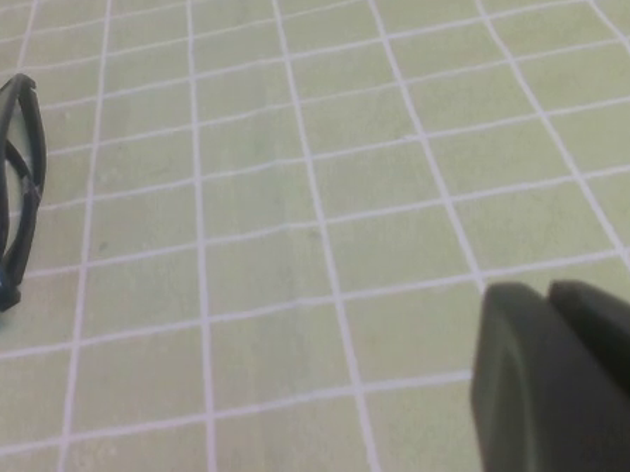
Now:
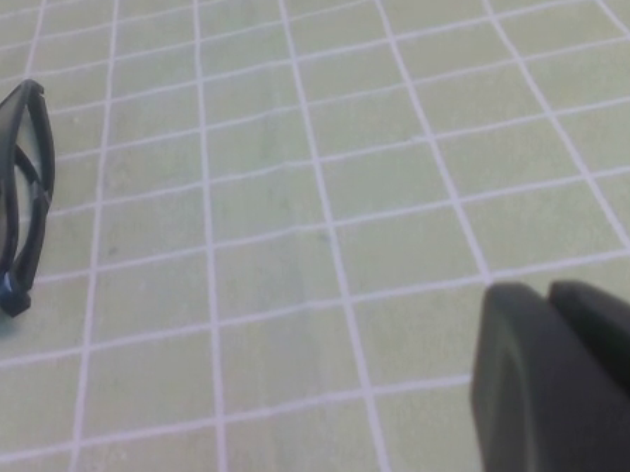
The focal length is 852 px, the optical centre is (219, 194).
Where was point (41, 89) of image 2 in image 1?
[33, 83]
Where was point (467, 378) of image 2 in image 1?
[461, 377]
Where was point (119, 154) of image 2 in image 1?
[110, 149]
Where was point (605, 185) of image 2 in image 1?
[595, 185]
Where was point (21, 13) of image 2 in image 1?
[14, 7]
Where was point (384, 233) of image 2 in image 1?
[375, 231]
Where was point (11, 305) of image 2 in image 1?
[1, 299]
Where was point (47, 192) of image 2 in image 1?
[37, 187]
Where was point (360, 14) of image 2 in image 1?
[353, 13]
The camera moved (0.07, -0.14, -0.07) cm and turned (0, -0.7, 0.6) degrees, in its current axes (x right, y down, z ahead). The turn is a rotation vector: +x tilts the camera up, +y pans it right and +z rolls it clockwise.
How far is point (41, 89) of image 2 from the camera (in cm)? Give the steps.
In image 1: (33, 83)
Lens distortion: small
Without the rotation = (33, 83) rotated by (0, 0.7, -0.6) degrees = (43, 85)
Disparity in y = 85 - 89 = -4 px, too small to triangulate
Depth ≈ 43.9 cm
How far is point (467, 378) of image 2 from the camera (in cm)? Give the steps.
In image 1: (461, 377)
Lens distortion: small
Without the rotation = (461, 377) rotated by (0, 0.7, -0.6) degrees = (474, 375)
Disparity in x = 474 - 467 = 7 px, too small to triangulate
Depth ≈ 27.9 cm
